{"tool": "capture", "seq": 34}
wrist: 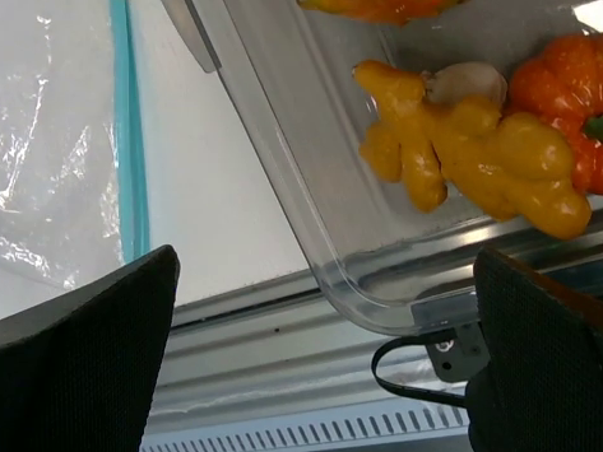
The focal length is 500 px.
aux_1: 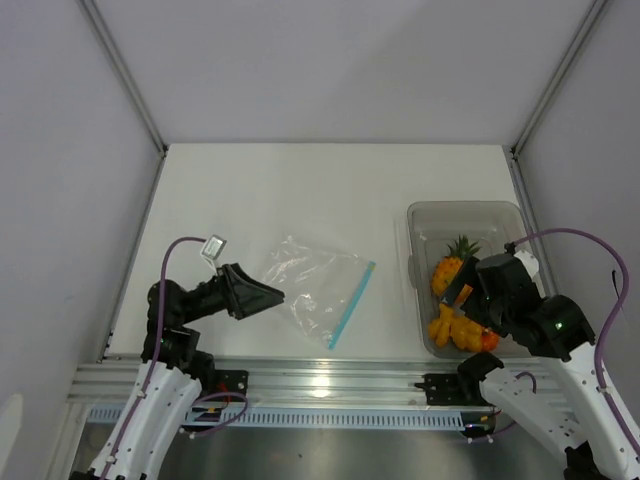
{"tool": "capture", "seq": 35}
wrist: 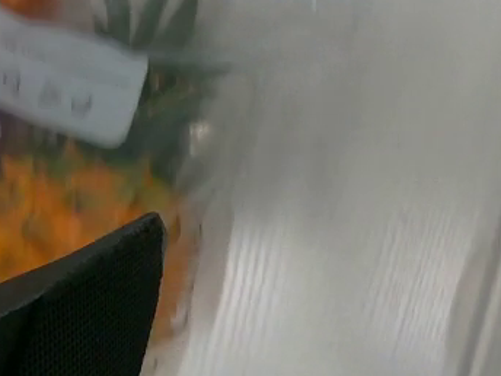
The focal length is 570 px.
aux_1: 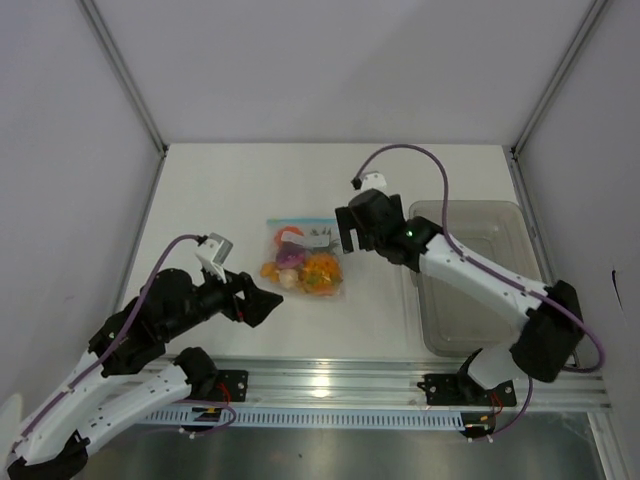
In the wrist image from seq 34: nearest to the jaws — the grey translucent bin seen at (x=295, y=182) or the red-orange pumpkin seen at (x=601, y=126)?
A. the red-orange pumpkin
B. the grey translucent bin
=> B. the grey translucent bin
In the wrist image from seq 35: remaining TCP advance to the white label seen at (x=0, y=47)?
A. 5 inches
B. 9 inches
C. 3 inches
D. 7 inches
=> A. 5 inches
